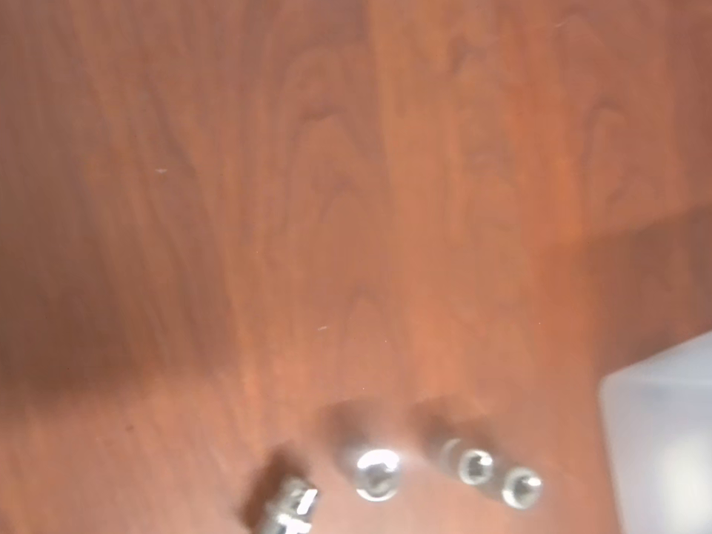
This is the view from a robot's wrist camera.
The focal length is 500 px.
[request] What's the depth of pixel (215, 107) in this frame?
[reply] 175mm.
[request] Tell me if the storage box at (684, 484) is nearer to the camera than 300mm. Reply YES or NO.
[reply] YES.
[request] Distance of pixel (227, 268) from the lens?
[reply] 171mm.
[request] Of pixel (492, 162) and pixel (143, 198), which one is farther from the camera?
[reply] Pixel (492, 162).
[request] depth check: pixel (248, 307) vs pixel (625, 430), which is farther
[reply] Pixel (625, 430).
